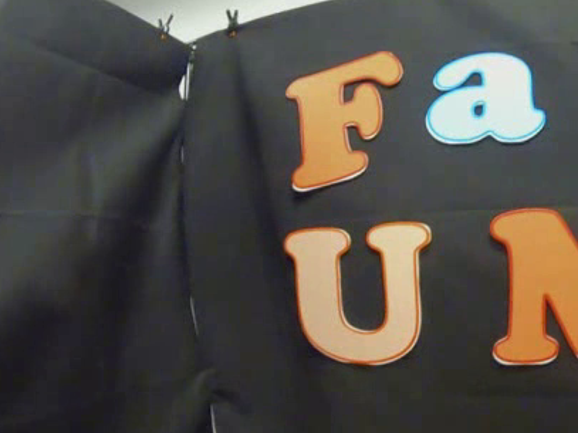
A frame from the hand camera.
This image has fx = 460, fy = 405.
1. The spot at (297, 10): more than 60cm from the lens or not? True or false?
True
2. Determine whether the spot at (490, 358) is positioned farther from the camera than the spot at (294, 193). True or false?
False
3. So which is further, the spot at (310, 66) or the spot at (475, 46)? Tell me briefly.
The spot at (310, 66), I'd say.
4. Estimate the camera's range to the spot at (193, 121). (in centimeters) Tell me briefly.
Approximately 126.4cm.
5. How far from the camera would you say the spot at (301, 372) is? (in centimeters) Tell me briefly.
Looks like 96.6cm.
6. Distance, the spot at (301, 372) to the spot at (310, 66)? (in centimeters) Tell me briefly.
Close to 83.6cm.
